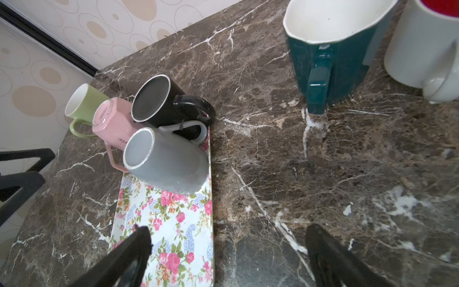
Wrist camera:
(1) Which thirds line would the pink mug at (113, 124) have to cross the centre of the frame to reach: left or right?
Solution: Right
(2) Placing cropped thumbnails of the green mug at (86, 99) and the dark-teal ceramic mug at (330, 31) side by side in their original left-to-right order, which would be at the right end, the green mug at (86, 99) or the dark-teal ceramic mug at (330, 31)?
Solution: The dark-teal ceramic mug
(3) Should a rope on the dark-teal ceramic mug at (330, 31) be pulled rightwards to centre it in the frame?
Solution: No
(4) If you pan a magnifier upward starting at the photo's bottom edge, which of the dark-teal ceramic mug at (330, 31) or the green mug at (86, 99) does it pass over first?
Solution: The green mug
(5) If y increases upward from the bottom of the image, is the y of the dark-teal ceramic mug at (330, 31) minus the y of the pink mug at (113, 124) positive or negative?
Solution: Positive
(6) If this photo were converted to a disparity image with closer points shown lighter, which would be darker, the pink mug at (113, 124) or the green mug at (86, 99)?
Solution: The green mug
